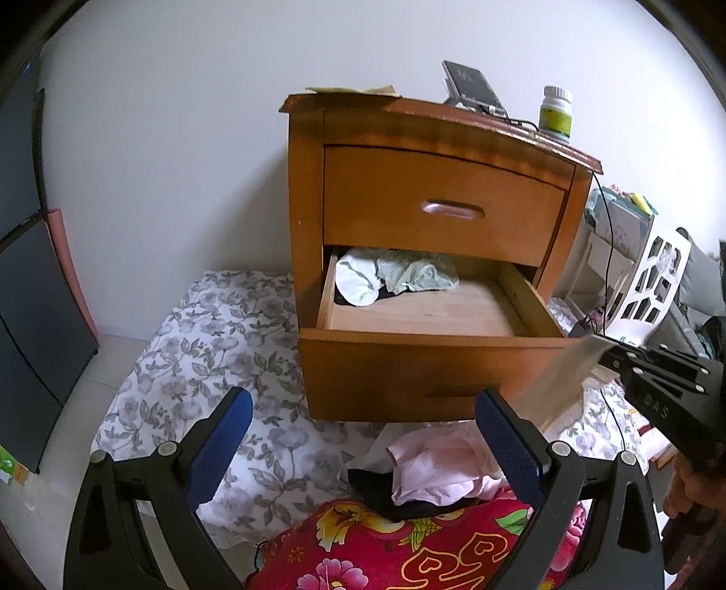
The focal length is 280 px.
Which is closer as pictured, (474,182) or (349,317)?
(474,182)

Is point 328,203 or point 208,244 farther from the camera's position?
point 208,244

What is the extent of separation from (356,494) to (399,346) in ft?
0.918

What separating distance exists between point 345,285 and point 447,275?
8.08 inches

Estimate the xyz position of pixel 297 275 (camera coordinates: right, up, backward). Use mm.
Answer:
(-103, 59, -436)

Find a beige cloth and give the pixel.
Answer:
(561,386)

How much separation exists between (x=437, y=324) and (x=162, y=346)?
25.15 inches

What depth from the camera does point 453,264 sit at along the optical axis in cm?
53.3

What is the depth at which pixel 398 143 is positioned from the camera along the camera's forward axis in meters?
0.312

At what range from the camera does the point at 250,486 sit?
1.177 ft

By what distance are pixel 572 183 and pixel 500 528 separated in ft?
1.592

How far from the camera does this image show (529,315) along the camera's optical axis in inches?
17.13

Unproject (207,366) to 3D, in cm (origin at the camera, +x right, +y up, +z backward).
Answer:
(-34.2, -12.2, -54.1)

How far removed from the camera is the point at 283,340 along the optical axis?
626 mm

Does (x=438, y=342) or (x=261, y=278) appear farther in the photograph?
(x=261, y=278)

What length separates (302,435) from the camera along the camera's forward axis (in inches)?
17.63

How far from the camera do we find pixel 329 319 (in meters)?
0.369

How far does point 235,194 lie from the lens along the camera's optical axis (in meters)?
0.720
